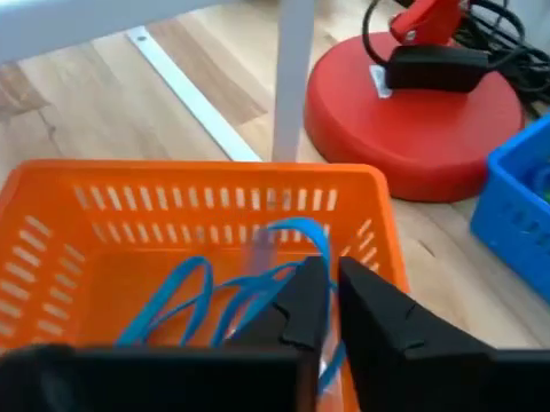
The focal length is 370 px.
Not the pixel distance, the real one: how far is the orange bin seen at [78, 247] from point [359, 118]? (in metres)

0.168 m

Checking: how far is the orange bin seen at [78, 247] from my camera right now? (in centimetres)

18.2 cm from the camera.

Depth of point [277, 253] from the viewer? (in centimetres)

Somewhere near 19.9 cm.

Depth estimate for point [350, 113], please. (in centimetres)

It's roughly 22.7 cm from the lens.

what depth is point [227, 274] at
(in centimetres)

I'd estimate 19.1 cm.

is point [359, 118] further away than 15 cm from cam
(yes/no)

yes

